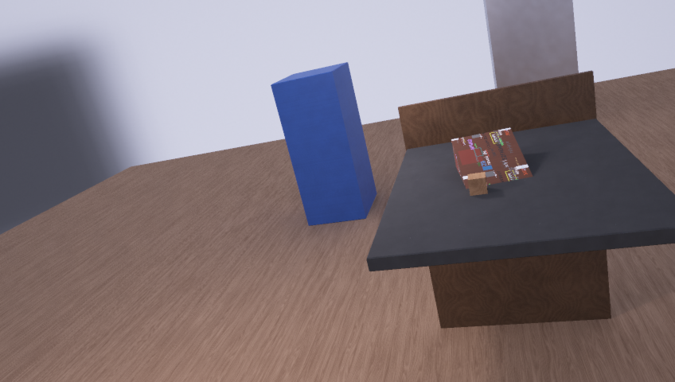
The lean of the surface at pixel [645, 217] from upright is 90°.
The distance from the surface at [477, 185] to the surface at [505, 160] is 14.7 cm.
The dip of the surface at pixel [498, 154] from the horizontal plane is 22°.
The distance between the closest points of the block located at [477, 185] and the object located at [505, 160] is 1.0 cm.
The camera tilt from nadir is 72°.
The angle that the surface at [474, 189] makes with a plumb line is 0°.
